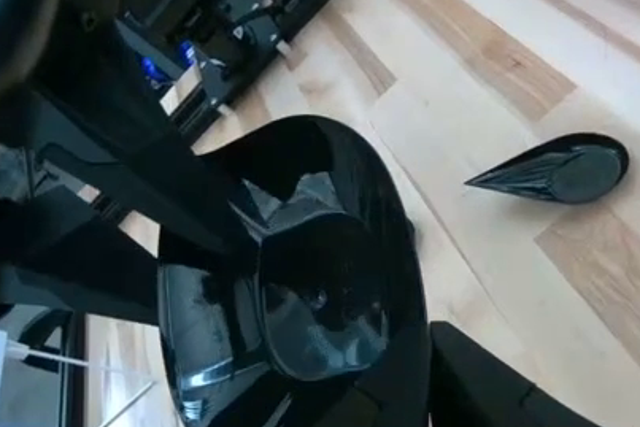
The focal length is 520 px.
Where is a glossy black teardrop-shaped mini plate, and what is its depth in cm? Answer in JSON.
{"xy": [567, 172], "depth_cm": 32.3}
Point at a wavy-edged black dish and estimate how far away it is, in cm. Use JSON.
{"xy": [289, 318], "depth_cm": 14.2}
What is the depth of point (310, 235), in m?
0.14
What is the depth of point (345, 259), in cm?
13.7
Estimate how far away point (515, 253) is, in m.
0.34
